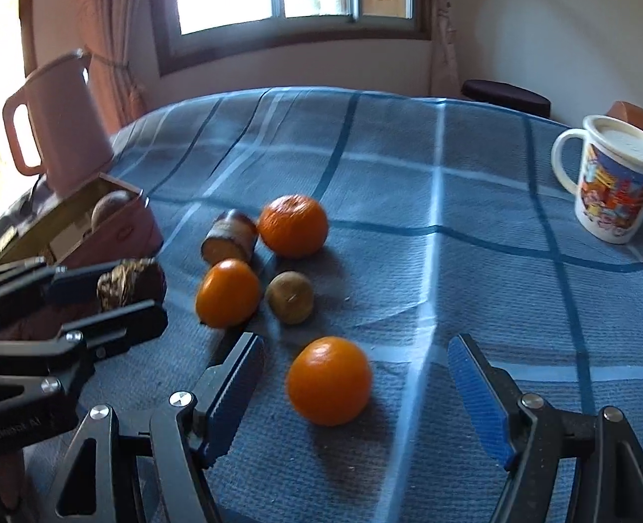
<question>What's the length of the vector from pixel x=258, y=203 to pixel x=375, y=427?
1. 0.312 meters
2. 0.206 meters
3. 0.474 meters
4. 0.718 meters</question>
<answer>2.</answer>
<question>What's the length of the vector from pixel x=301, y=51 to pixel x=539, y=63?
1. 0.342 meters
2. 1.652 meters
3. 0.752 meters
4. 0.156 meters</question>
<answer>2.</answer>
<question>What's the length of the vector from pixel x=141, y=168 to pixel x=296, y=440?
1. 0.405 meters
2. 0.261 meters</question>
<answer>1.</answer>
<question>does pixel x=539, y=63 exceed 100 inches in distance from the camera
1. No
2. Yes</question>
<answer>1.</answer>
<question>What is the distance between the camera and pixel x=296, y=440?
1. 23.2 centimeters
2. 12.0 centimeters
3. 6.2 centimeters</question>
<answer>2.</answer>
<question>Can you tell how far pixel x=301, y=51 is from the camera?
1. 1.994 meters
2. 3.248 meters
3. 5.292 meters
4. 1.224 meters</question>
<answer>4.</answer>
